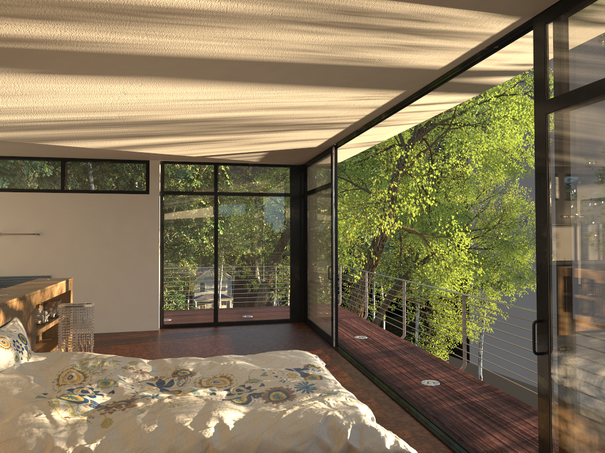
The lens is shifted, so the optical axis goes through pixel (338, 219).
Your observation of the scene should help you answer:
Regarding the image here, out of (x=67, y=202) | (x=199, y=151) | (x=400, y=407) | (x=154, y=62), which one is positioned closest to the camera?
(x=154, y=62)

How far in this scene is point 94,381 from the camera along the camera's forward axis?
273 centimetres

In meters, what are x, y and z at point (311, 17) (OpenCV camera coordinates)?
(-0.11, -0.82, 2.13)

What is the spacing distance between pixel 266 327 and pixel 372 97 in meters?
4.81

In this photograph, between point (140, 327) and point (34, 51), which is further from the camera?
point (140, 327)

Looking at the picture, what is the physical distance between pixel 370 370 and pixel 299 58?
11.7ft

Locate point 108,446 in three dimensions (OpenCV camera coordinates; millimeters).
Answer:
(-910, 899, 2059)

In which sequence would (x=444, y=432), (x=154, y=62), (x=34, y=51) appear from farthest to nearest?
1. (x=444, y=432)
2. (x=154, y=62)
3. (x=34, y=51)

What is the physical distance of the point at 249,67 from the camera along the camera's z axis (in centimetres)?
268

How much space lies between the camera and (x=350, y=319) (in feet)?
27.7

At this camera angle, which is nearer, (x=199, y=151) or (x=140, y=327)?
(x=199, y=151)

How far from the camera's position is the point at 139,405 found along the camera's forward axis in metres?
2.39

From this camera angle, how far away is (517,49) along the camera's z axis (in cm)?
317

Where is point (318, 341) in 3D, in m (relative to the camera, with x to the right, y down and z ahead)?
(-0.26, 1.60, 6.75)

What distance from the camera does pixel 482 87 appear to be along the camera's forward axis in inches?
169

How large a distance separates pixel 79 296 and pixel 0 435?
5811 millimetres

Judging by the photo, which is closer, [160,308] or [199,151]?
[199,151]

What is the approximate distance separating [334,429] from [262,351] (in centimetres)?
409

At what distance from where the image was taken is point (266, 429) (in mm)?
2216

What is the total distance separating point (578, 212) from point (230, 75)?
1.84m

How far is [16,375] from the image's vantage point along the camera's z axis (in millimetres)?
2711

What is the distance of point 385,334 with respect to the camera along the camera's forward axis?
7.21 meters

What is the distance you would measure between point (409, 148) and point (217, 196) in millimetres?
7146
